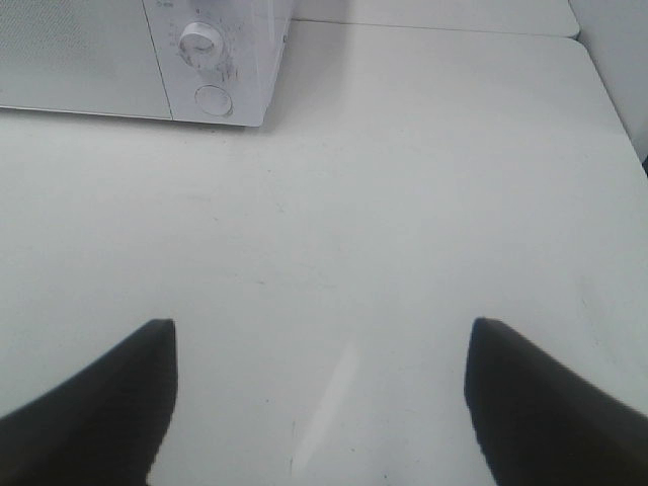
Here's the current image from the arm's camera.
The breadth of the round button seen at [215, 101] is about 3.6 cm.
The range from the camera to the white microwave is 46.8 cm.
